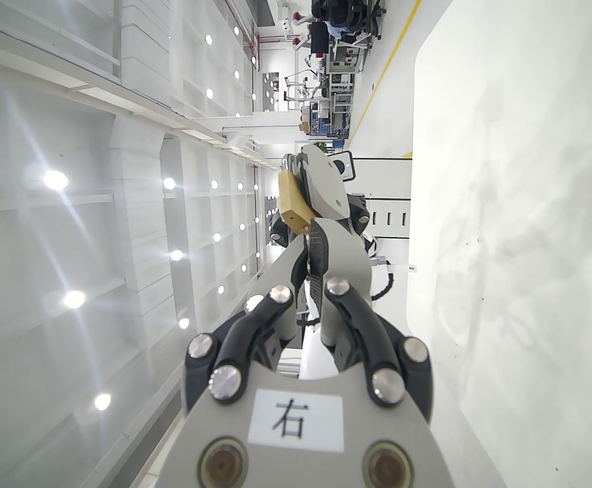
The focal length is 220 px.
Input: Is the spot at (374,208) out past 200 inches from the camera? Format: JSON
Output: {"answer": false}
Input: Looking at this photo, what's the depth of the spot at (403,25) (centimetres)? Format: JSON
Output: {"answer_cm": 232.0}
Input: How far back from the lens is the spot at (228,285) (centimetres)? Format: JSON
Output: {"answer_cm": 590.4}
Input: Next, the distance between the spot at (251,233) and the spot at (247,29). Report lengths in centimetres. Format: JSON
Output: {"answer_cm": 584.2}
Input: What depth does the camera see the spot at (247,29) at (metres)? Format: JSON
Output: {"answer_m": 5.869}
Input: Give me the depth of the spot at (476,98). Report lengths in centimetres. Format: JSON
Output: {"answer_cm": 25.9}
